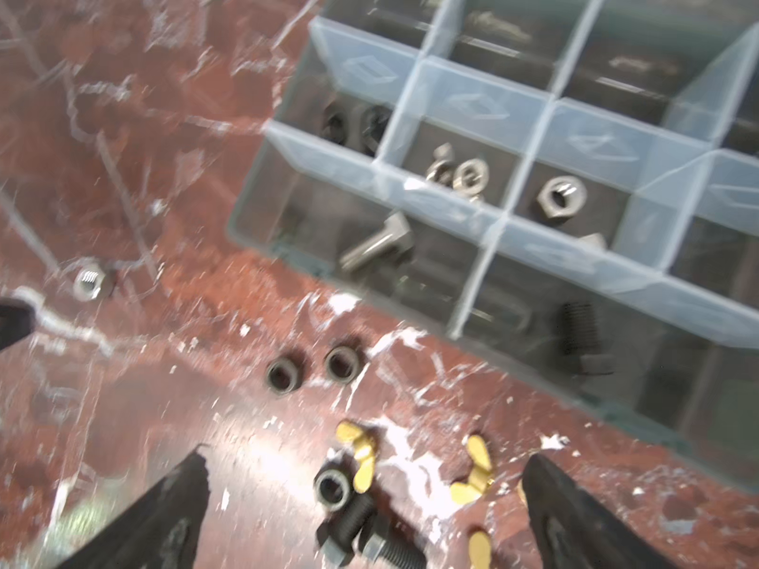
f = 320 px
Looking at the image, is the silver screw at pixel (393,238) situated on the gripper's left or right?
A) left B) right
B
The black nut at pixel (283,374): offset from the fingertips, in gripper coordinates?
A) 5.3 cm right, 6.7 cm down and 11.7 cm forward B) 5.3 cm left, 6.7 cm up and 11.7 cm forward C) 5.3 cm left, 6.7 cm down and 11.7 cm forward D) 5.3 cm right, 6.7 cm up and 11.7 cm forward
C
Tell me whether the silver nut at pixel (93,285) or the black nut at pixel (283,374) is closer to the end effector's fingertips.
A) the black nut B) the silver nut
A
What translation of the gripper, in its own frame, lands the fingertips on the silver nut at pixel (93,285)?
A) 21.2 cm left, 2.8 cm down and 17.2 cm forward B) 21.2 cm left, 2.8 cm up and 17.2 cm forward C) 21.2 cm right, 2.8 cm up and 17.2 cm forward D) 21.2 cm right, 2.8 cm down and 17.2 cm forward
A
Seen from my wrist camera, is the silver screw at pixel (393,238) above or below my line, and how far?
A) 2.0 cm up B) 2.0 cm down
A
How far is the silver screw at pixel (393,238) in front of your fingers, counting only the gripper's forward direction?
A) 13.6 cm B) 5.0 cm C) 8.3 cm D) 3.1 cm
A
